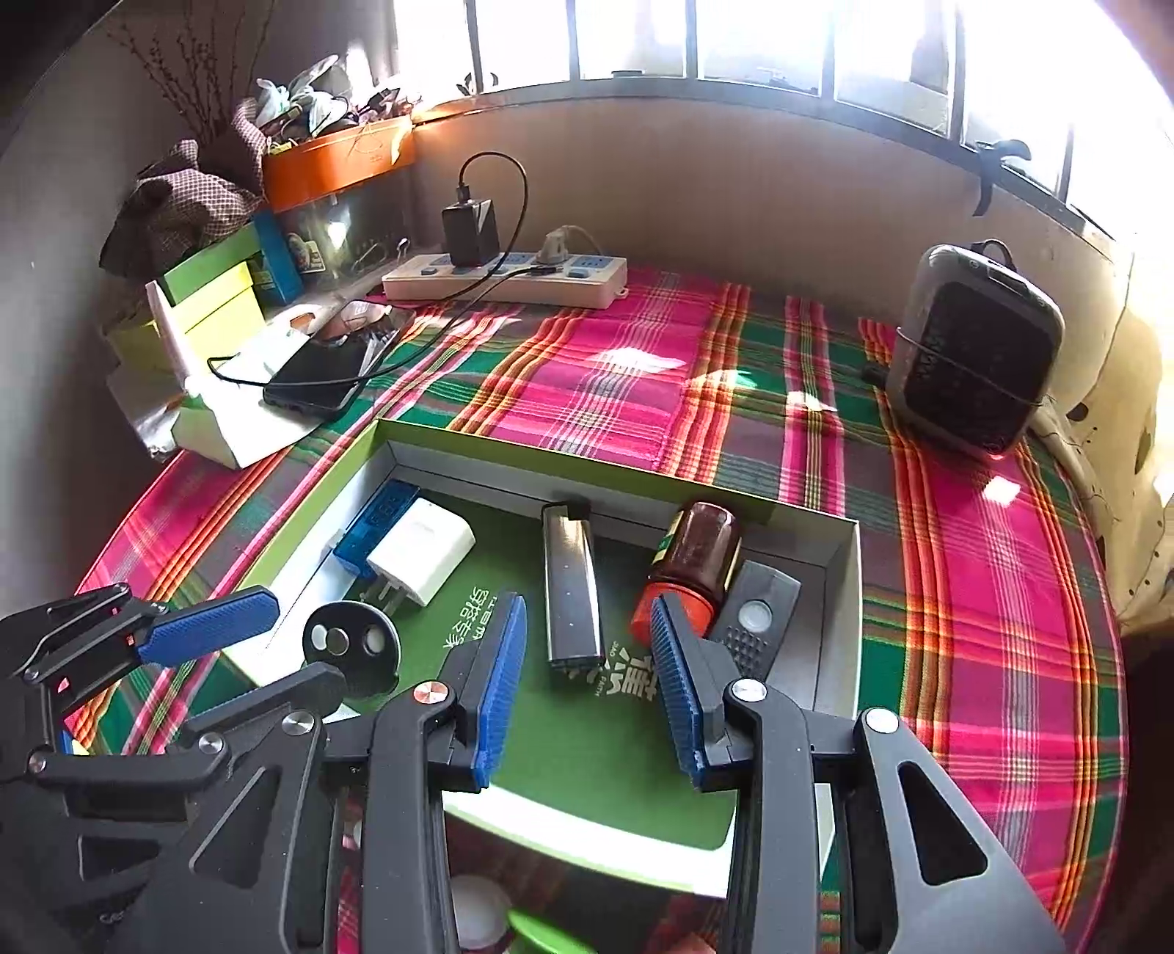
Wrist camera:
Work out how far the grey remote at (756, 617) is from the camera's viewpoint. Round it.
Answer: Around 15 centimetres.
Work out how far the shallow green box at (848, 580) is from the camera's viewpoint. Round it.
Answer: Around 15 centimetres.
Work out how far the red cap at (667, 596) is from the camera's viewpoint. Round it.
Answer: Around 11 centimetres.
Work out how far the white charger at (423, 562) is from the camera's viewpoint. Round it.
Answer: Around 18 centimetres.
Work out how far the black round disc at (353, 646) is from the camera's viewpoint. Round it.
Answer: Around 15 centimetres.
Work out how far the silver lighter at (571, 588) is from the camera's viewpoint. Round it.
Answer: Around 18 centimetres.
